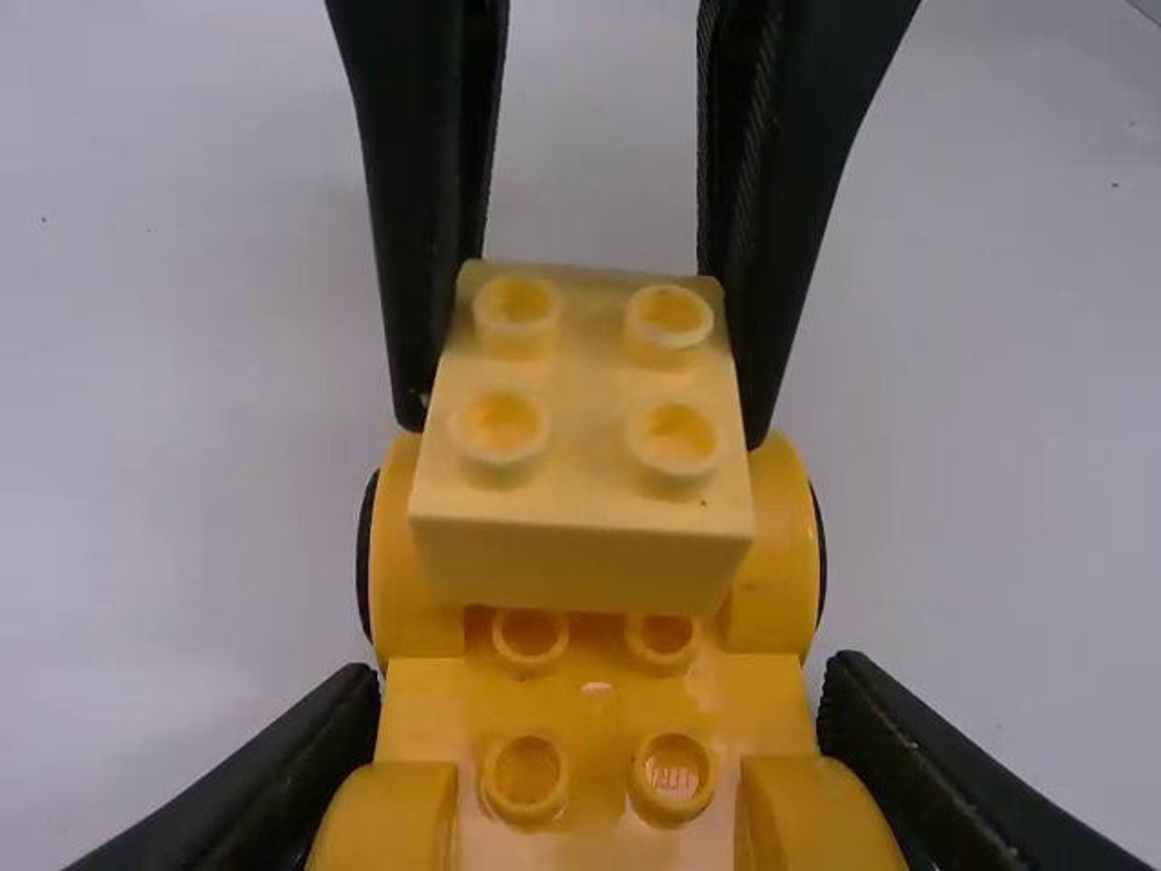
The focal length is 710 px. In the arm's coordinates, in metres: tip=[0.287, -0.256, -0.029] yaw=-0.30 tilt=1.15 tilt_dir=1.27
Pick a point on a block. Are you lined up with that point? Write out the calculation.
Block: pixel (583, 476)
Where the gripper would land, going straight down: (599, 699)
Error right in the picture: about -0.001 m
Error up in the picture: about 0.008 m
Picture right, in the arm's axes = (cos(yaw), sin(yaw)) = (cos(-0.30), sin(-0.30)) = (0.955, -0.296)
Picture up, in the arm's axes = (-sin(yaw), cos(yaw)) = (0.296, 0.955)
Move = error right * picture right + error up * picture up = -0.001 * (0.955, -0.296) + 0.008 * (0.296, 0.955) = (0.001, 0.008) m
New position = tip + move = (0.287, -0.256) + (0.001, 0.008) = (0.288, -0.248) m
Length of the move = sqrt(0.001^2 + 0.008^2) = 0.008 m
Lined up (within 0.02 m)? 0.008 < 0.02, so yes
